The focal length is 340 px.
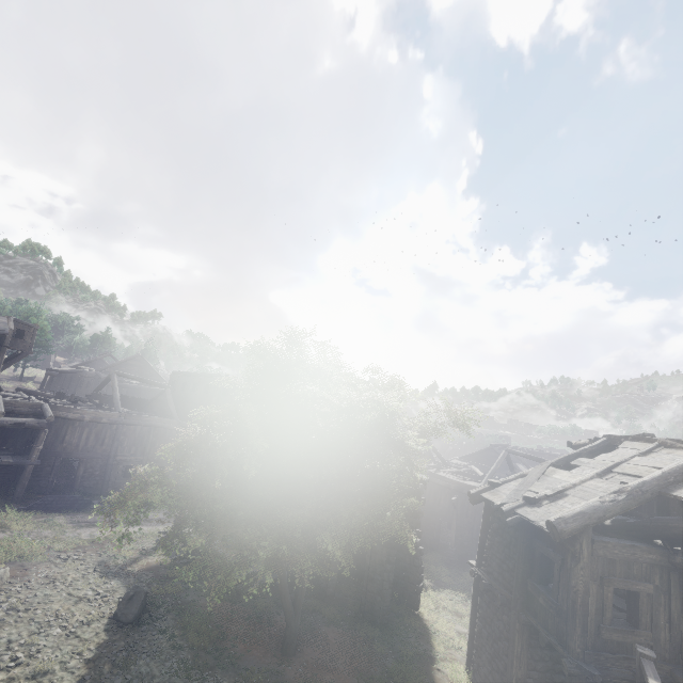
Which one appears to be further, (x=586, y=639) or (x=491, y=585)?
(x=491, y=585)

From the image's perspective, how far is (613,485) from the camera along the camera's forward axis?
418 inches

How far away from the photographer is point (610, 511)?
9195mm

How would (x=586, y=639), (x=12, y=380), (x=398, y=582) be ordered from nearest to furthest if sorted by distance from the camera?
(x=586, y=639) < (x=398, y=582) < (x=12, y=380)

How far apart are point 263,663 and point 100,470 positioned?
20.1 m

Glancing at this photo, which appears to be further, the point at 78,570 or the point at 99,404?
the point at 99,404

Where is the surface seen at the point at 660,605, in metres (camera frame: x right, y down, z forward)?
(8.33, 6.91, 8.93)

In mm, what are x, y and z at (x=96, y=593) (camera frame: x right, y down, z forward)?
(-9172, 9452, 12789)

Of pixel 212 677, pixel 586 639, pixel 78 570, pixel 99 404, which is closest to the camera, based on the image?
pixel 586 639

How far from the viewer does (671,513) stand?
1143cm

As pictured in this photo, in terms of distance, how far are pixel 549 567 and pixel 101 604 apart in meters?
15.3

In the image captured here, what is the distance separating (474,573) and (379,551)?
4.40 metres

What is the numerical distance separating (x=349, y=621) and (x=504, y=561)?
738 cm

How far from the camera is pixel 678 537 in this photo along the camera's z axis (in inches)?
354

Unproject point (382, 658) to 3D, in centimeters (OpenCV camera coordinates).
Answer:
(156, 1204, 1295)

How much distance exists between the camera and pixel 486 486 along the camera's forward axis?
13.9 m

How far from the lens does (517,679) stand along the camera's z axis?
10.3m

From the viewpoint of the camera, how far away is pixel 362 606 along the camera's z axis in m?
15.7

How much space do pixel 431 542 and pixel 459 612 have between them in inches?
375

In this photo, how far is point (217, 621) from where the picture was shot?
12.9 m

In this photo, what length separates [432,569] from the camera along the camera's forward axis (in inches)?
930

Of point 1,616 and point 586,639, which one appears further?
point 1,616

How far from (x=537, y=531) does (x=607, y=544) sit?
2170 mm
